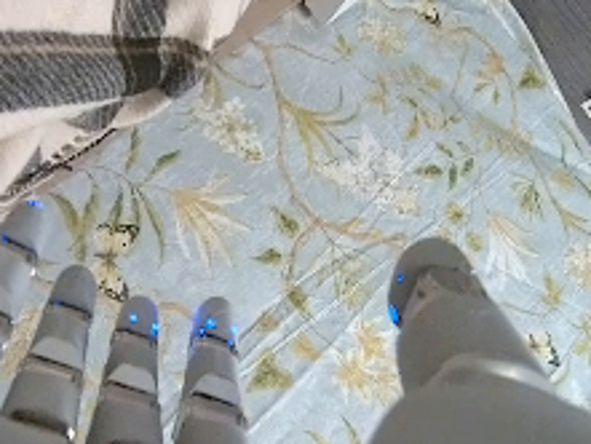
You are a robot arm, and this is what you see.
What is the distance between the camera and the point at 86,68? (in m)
Estimated at 0.35 m.

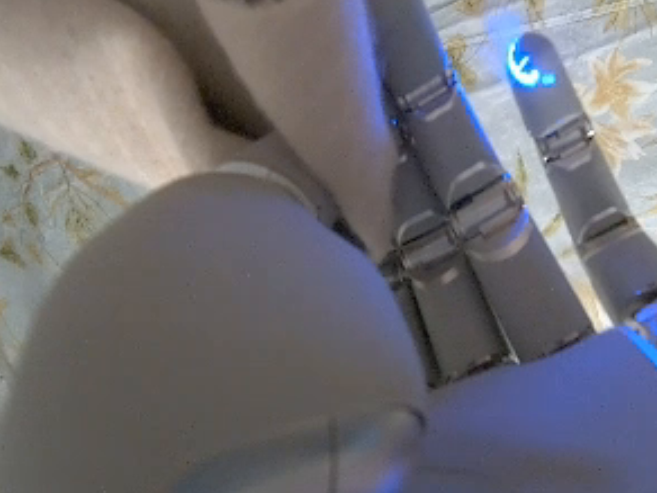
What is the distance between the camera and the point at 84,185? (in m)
Estimated at 0.71 m.

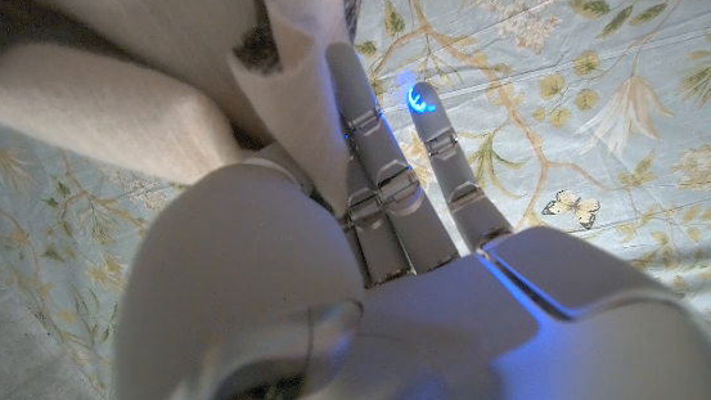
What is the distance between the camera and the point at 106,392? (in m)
Estimated at 0.80 m.

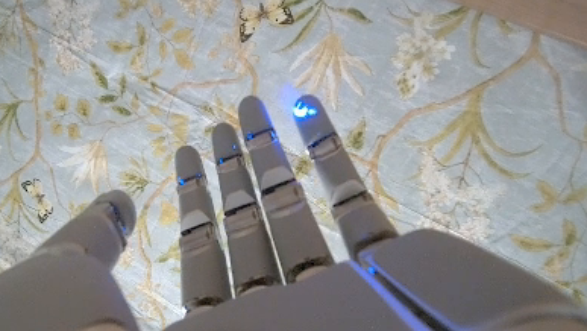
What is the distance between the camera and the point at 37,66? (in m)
Estimated at 0.57 m.

